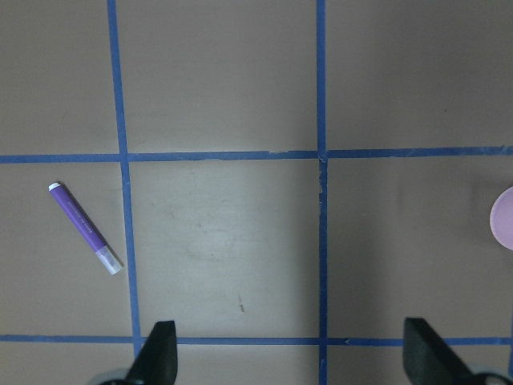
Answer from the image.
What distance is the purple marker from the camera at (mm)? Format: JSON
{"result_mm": 463}
